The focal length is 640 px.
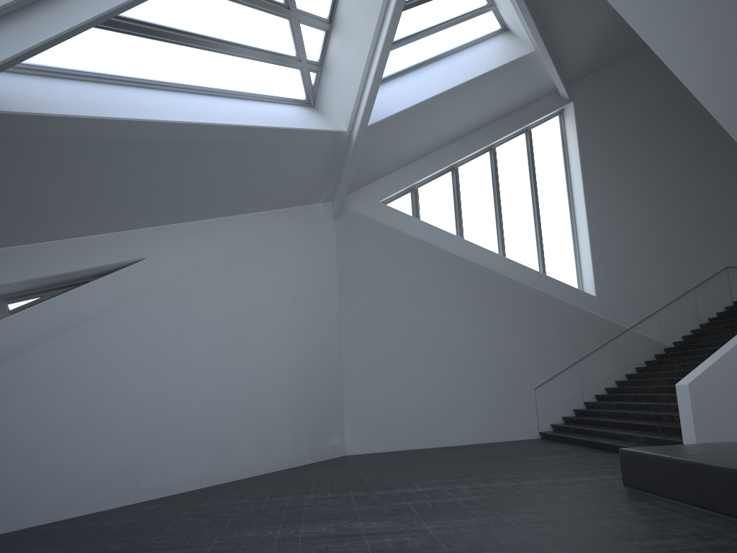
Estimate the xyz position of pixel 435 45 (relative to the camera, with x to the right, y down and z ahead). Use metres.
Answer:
(1.61, -5.61, 15.48)

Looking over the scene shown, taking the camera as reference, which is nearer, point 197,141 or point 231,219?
point 197,141

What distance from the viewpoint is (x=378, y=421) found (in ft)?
49.2

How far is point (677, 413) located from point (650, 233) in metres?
8.07

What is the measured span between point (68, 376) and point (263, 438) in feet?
14.4

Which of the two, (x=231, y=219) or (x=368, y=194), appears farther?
(x=368, y=194)

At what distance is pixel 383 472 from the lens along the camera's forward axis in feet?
36.5

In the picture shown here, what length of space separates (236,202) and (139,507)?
5659mm

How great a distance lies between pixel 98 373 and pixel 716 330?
15.4 metres

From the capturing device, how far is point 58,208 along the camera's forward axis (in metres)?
8.51

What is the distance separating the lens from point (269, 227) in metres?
13.0

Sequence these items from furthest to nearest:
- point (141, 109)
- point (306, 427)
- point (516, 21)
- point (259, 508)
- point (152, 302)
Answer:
point (516, 21) > point (306, 427) > point (152, 302) > point (141, 109) > point (259, 508)

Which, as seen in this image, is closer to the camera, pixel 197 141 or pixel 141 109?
pixel 141 109

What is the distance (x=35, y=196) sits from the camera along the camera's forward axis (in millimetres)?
8076

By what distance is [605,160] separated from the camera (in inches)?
746

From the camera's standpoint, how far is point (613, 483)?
868 centimetres

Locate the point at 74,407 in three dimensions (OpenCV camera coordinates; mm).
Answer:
(-3888, 1737, 8440)

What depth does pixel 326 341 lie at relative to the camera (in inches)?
569

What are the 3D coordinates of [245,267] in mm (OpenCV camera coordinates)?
(-2342, -171, 12110)

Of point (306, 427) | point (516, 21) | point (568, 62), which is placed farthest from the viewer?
point (568, 62)

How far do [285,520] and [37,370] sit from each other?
3.68m

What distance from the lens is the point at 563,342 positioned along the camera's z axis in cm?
1725

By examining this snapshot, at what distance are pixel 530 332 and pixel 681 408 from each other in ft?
23.0
